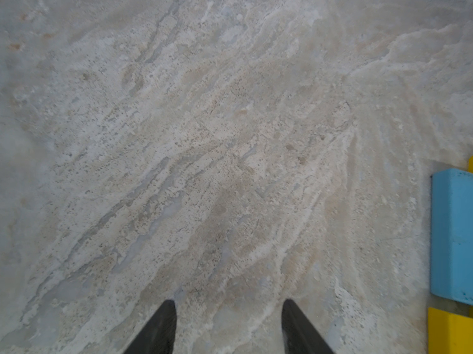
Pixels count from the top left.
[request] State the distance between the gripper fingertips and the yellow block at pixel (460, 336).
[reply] about 0.153 meters
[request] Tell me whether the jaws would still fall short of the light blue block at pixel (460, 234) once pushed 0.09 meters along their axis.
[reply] no
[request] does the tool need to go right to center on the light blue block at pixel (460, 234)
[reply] yes
